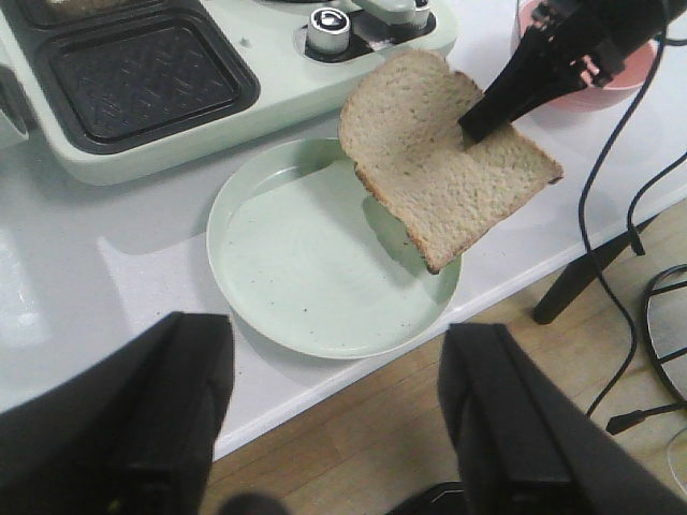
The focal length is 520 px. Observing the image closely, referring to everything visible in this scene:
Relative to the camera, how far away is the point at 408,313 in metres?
0.371

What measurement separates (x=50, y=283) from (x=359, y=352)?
20.8cm

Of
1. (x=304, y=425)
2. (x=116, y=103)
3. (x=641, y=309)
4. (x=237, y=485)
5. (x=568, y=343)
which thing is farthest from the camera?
(x=641, y=309)

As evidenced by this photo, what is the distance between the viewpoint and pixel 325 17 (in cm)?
41.2

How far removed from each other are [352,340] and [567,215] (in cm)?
22.4

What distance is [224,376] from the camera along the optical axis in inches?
4.21

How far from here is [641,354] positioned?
131.8 cm

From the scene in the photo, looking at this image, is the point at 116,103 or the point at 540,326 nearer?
the point at 116,103

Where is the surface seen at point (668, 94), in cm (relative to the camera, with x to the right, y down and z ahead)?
(34.2, -14.7, 56.0)

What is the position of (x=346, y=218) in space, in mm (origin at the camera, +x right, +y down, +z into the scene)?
(1, -12, 406)

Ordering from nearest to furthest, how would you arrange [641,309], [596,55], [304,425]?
[596,55]
[304,425]
[641,309]

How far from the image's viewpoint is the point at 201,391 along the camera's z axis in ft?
0.292

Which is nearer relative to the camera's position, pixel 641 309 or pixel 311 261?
pixel 311 261

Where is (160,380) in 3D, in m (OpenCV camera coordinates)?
(-0.031, 0.025, 0.091)

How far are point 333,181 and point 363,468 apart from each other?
2.728ft

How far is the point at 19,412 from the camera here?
0.241 feet

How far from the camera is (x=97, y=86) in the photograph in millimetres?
372

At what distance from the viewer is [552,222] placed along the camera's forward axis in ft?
1.449

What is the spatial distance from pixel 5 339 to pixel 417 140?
28.9cm

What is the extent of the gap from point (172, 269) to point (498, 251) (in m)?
0.247

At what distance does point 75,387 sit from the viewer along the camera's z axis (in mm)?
80

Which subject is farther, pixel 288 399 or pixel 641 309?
pixel 641 309

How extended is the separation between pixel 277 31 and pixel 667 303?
1393 mm
